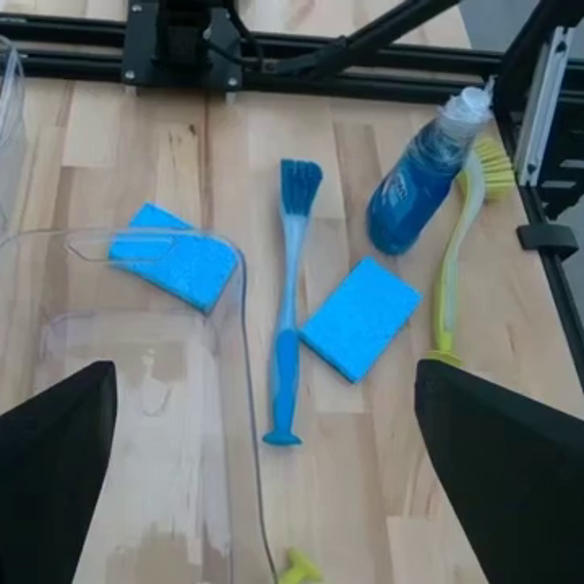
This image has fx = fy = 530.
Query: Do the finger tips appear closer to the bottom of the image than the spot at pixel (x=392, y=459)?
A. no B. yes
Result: A
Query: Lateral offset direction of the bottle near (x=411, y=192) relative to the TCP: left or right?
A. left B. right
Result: B
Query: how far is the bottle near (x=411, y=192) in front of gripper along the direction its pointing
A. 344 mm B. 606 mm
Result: A
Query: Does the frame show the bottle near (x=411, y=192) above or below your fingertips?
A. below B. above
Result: B
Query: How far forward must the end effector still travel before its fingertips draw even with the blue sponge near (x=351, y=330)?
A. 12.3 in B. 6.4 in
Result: A
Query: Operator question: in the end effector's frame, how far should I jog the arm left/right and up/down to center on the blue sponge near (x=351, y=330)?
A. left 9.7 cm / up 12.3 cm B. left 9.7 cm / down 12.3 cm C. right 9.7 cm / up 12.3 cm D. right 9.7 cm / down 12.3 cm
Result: D
